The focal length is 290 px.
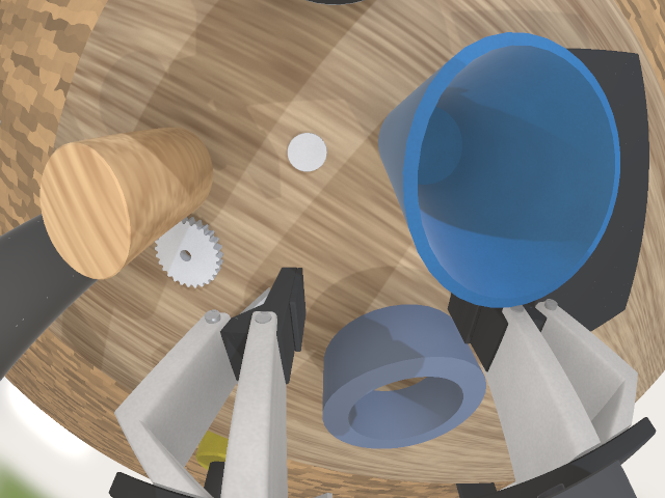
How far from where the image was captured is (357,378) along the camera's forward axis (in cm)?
14.2

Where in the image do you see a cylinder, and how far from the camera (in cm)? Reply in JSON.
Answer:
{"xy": [121, 194], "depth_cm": 7.1}

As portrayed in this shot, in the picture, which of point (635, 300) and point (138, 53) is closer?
point (138, 53)

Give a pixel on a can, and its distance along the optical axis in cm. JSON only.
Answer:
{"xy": [32, 288], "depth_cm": 7.4}

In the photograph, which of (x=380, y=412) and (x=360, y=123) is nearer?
(x=360, y=123)

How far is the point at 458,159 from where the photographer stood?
0.449 feet

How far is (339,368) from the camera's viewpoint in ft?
0.519

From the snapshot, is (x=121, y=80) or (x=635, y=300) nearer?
(x=121, y=80)

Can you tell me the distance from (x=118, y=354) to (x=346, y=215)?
24.8cm

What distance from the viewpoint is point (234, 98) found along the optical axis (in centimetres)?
12.7

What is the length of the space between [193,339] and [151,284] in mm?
141

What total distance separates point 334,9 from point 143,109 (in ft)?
0.381

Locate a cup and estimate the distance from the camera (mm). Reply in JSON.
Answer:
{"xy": [504, 168], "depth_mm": 103}

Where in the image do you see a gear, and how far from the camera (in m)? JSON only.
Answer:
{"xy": [200, 250], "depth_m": 0.154}

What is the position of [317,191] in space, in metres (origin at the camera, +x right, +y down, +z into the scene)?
(-0.008, -0.030, 0.149)

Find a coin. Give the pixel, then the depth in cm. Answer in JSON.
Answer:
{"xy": [307, 151], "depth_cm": 13.8}

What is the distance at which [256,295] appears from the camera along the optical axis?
17.6 cm

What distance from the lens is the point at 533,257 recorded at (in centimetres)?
7.5

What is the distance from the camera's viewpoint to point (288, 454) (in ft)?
0.900

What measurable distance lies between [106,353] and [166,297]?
130 mm

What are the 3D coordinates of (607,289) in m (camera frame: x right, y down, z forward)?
(0.185, 0.028, 0.129)

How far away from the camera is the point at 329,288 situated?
174mm
